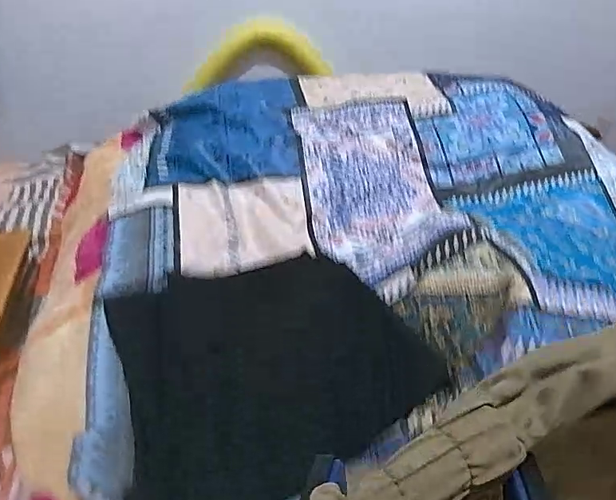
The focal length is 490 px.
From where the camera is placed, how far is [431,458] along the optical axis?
9.8cm

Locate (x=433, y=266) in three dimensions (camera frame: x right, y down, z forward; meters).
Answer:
(0.120, 0.015, 0.459)

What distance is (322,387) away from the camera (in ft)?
1.23

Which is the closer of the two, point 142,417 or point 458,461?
point 458,461

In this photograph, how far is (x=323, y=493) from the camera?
0.317ft

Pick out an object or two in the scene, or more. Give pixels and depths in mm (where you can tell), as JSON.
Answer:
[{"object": "dark garment", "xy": [257, 390], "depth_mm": 383}, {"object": "quilt", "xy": [504, 206]}]

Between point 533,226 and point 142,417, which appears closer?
point 142,417

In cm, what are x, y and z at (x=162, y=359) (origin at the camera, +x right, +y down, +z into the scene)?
(-13.0, 8.9, 40.9)

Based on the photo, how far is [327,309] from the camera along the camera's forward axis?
1.466 ft

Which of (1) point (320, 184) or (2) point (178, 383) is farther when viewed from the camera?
(1) point (320, 184)

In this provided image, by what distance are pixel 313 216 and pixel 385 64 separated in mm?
1018

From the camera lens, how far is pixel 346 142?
647 millimetres

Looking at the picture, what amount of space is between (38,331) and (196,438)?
228 mm

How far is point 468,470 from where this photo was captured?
94 millimetres

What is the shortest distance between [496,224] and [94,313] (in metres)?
0.41

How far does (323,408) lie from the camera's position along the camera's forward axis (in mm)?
357

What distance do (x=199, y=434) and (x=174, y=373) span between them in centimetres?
6.7

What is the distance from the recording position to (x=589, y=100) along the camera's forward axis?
61.42 inches
